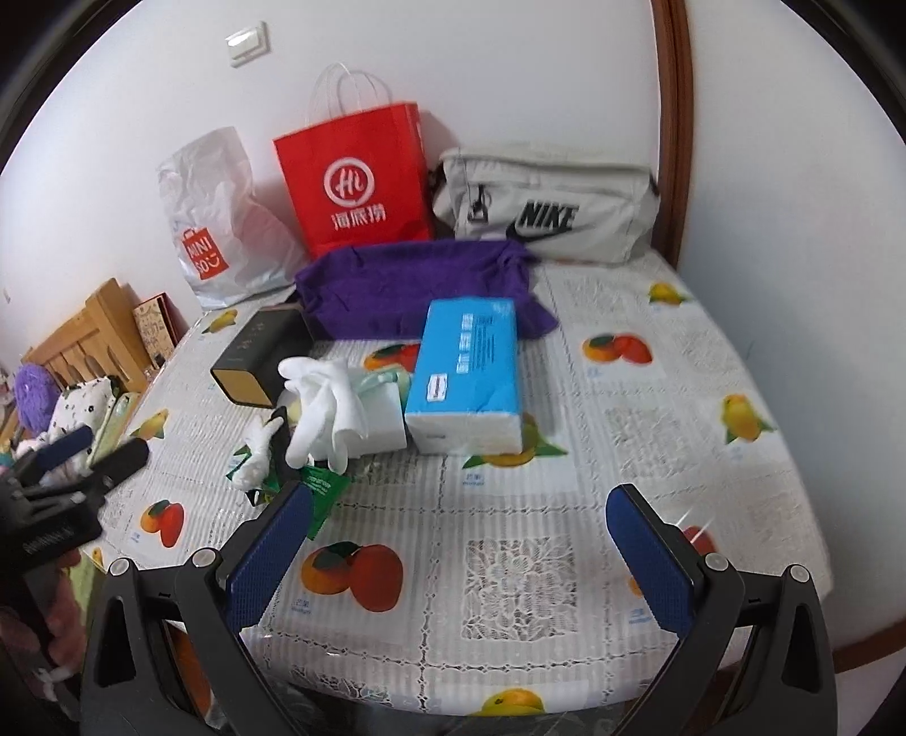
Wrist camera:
Knock the green packet located at <325, 484> into the blue tissue pack: which way does the blue tissue pack go on camera, left or right? right
When the blue tissue pack is pulled away from the green packet located at <325, 484>, which side of the blue tissue pack goes first, right or left? right
